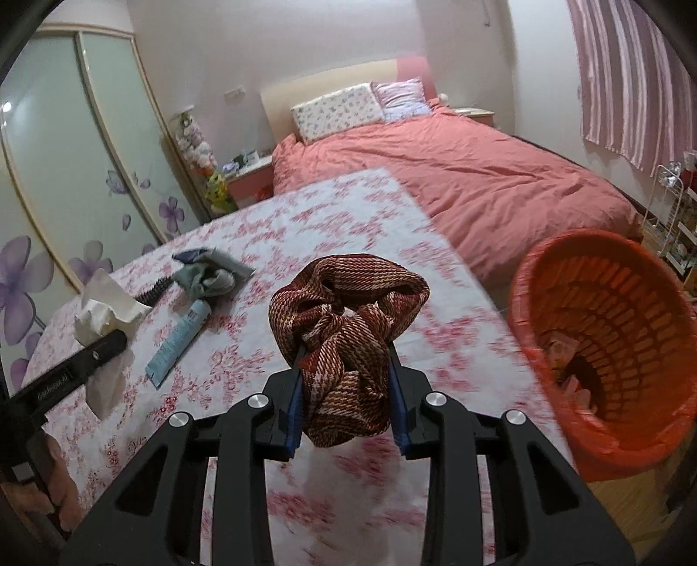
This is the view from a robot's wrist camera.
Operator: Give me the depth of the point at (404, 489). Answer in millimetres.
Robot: About 121 mm
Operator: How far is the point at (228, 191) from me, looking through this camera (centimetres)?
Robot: About 193.1 cm
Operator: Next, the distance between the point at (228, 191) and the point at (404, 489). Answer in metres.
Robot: About 2.238 m
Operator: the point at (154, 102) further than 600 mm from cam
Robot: Yes
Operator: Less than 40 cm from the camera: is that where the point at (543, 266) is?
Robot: Yes
